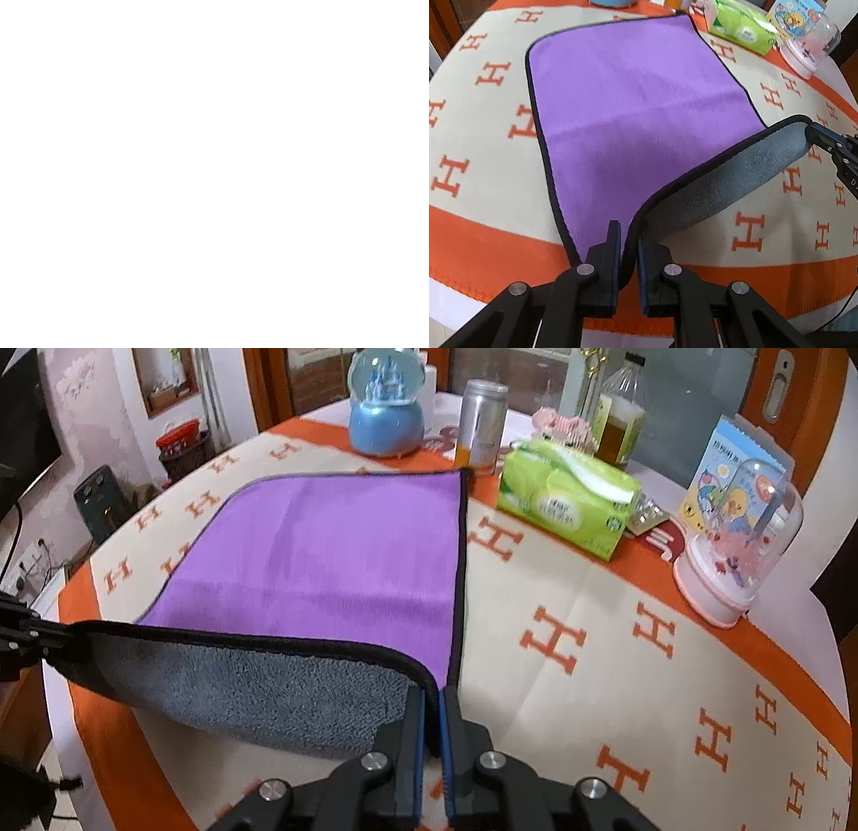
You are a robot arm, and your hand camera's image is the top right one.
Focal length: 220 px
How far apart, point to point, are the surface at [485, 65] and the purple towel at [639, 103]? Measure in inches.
9.2
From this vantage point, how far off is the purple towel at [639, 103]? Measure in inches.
9.5
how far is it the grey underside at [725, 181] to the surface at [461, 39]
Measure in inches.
18.3
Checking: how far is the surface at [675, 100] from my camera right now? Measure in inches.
10.0
